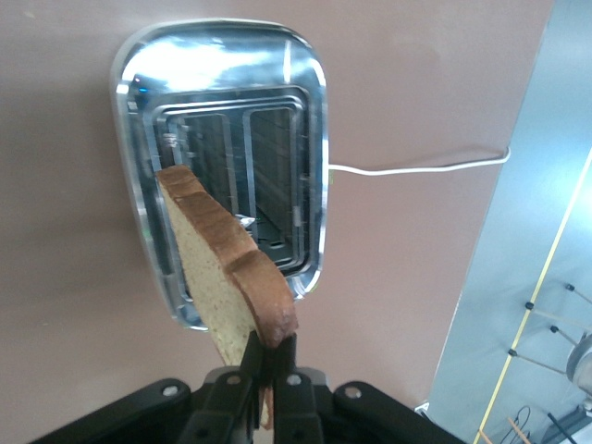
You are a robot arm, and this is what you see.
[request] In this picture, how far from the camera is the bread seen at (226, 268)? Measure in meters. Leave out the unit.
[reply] 0.151
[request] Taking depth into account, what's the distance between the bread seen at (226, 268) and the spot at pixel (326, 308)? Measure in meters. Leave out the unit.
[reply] 0.515
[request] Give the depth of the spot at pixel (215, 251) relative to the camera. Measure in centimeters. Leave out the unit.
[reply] 15.7
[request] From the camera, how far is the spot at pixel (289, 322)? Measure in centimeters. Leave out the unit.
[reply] 14.7
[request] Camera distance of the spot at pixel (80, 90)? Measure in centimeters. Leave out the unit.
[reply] 36.1
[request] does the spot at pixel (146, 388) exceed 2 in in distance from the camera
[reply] Yes.
